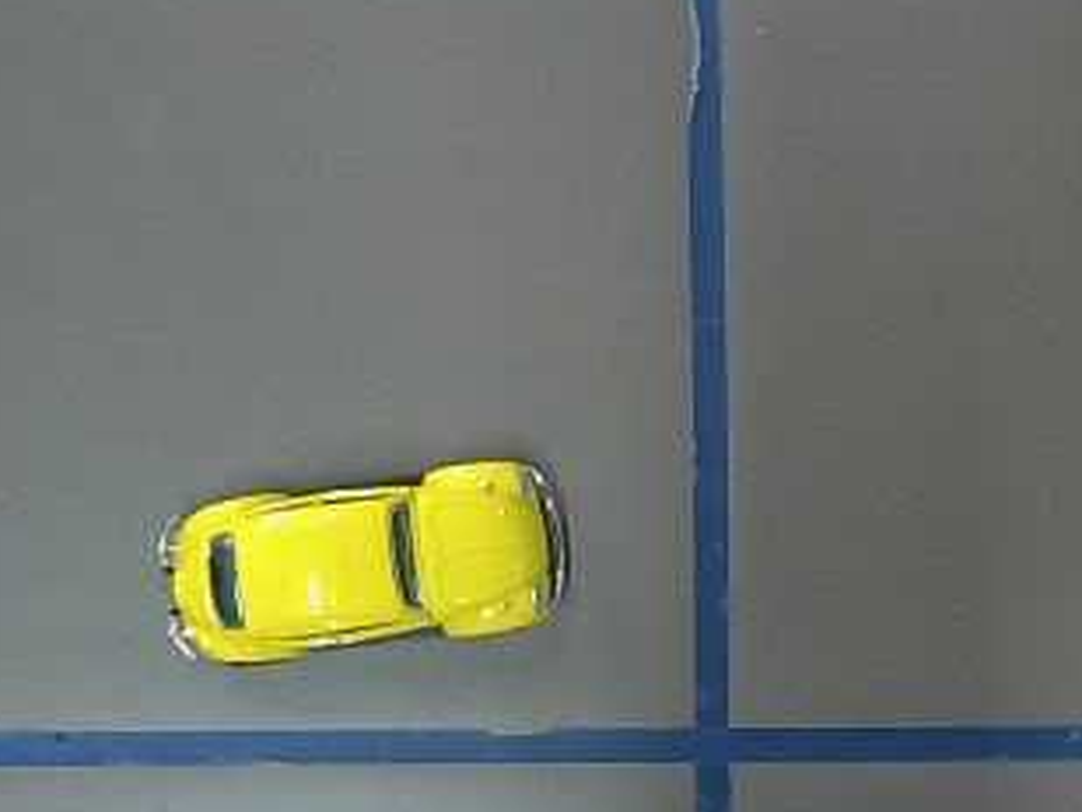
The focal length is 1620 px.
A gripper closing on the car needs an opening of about 4.2 centimeters.
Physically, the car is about 11.4 centimeters in length.
